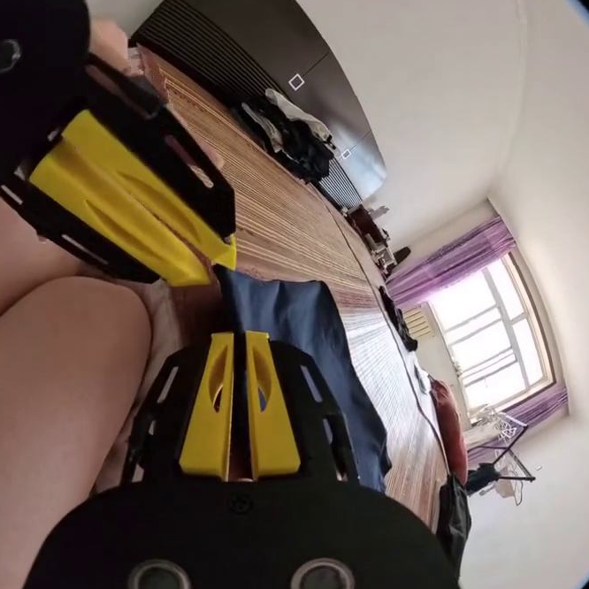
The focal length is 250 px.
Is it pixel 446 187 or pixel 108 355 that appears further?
pixel 446 187

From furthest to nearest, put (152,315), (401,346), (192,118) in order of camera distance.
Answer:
(401,346) → (192,118) → (152,315)

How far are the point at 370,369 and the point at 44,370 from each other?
2.287 ft

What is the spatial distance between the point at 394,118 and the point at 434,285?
2929 mm

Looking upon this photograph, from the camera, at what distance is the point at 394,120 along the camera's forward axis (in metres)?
1.653

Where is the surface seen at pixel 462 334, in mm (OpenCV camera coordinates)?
(2913, 643, 3820)

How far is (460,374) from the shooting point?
3.672 metres

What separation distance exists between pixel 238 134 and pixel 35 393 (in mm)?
859

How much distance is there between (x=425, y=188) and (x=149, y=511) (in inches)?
134.35

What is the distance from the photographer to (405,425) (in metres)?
0.744

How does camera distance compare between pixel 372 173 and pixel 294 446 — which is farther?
pixel 372 173

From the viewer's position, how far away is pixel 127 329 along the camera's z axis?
0.173 metres

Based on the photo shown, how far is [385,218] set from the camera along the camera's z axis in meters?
3.030

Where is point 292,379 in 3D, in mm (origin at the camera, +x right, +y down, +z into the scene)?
(0, 30, 87)

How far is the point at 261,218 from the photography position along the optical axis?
0.514 m

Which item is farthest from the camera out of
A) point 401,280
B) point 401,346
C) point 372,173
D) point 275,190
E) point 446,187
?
point 401,280

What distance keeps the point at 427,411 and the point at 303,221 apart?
1.111 metres

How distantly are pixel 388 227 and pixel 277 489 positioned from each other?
363.4cm

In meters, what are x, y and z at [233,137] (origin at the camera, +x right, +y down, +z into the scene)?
(-0.164, -0.470, 0.646)

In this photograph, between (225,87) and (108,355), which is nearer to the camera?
(108,355)

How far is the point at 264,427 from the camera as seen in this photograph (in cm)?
6.8

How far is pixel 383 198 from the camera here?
2617 mm

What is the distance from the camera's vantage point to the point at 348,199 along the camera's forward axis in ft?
7.363
